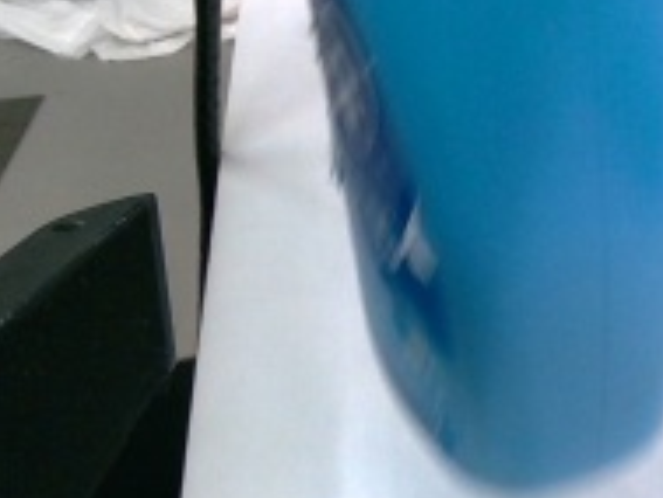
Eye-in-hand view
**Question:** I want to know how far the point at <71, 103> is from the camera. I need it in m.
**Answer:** 1.683

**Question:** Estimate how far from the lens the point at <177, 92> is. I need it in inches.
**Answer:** 64.8

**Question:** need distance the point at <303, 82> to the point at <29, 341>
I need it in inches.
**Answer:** 12.9

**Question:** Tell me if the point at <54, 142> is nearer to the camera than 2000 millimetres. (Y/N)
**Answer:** Y

